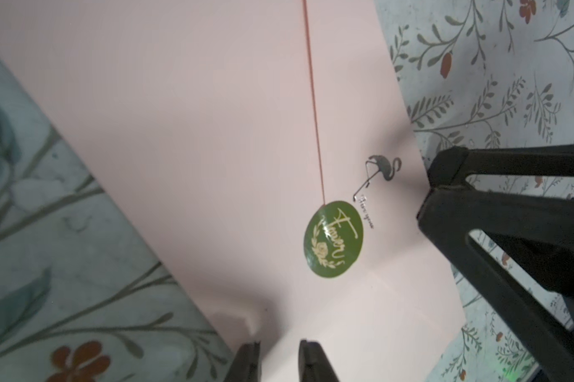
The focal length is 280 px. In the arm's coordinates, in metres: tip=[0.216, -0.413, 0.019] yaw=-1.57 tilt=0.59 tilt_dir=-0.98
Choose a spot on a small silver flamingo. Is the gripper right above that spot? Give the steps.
Small silver flamingo: pixel (382, 170)
Spot straight below the gripper: (280, 348)
Offset right in the image ≈ 0.047 m
Offset up in the image ≈ 0.058 m
Image right, in the arm's axes = (cos(yaw), sin(yaw)) = (cos(-1.57), sin(-1.57)) = (0.001, -1.000)
Image up, in the arm's axes = (-sin(yaw), cos(yaw)) = (1.000, 0.001)
Move = offset right * image right + offset up * image up = 0.047 * (0.001, -1.000) + 0.058 * (1.000, 0.001) = (0.058, -0.047) m
New position = tip + move = (0.216, -0.413) + (0.058, -0.047) = (0.274, -0.460) m
Length of the move = sqrt(0.058^2 + (-0.047)^2) = 0.075 m
Lined up (within 0.02 m)? 0.075 >= 0.02, so no
